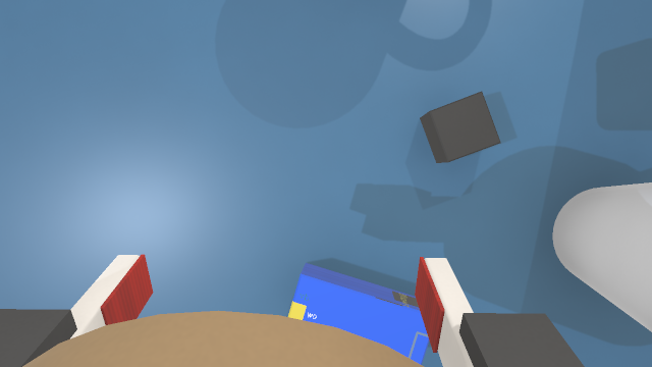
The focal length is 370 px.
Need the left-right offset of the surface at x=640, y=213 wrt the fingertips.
121 mm to the right

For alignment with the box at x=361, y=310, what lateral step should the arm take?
28 mm to the right

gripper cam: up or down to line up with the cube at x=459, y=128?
up

